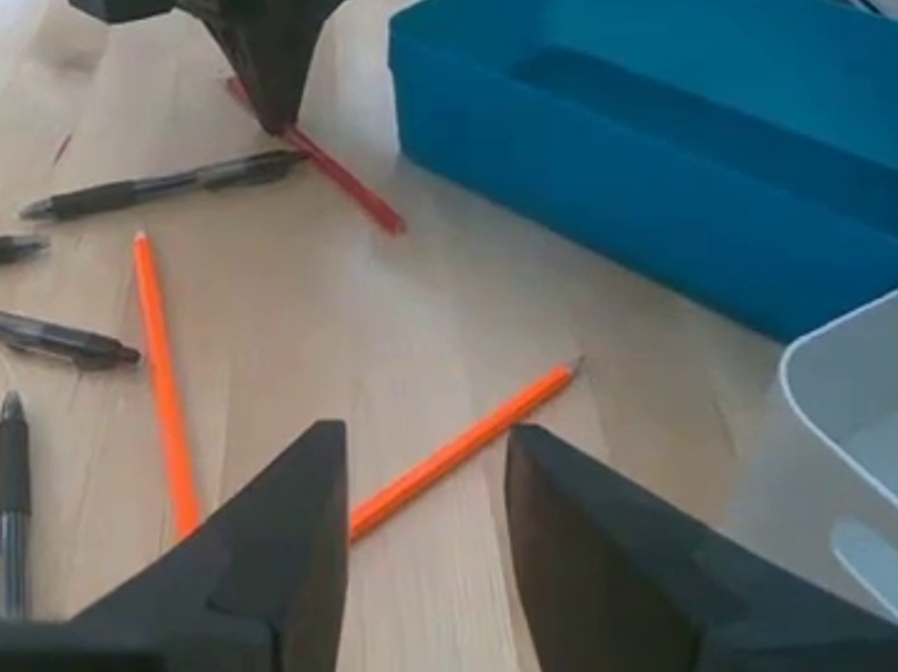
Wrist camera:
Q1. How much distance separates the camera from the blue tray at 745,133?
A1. Approx. 44.5 centimetres.

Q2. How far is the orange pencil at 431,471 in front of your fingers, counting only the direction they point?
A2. Approx. 15.5 centimetres.

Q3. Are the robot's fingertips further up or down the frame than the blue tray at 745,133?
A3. Down.

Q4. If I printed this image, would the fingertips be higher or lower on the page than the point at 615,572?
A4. Higher.

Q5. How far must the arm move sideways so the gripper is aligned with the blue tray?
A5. 20.9 centimetres right.

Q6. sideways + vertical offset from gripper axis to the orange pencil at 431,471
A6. 1.8 centimetres right; 8.6 centimetres down.

